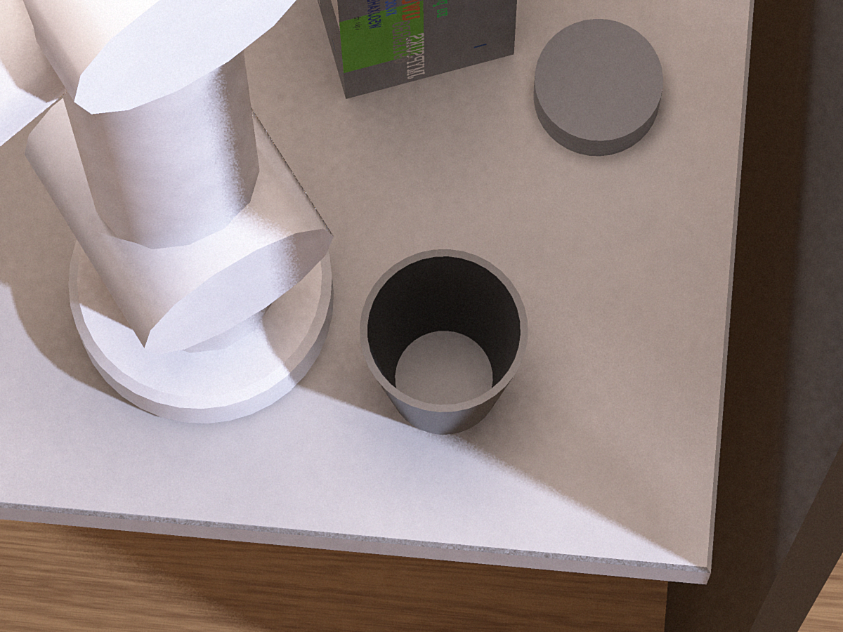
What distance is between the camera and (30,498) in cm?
148.4

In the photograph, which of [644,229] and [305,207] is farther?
[644,229]

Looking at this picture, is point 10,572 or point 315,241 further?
point 10,572

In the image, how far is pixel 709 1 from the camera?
1538 millimetres

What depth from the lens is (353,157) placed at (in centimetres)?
152.1

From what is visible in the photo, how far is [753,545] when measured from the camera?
5.140ft

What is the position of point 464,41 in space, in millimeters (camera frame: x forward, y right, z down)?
(1497, 18, -116)

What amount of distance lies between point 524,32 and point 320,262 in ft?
0.479

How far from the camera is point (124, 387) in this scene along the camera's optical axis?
1467 millimetres

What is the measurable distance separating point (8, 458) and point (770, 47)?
0.488 metres

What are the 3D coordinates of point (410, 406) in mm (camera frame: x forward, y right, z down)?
(1412, -4, 36)

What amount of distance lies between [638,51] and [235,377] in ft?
0.731

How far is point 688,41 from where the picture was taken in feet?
5.031

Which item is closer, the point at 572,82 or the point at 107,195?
the point at 107,195

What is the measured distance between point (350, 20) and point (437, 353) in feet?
0.501

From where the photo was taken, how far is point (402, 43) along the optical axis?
1477mm

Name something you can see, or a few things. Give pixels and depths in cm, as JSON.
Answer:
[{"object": "cylinder", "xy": [598, 87], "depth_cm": 150.5}]

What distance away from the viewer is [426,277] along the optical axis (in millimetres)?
1440
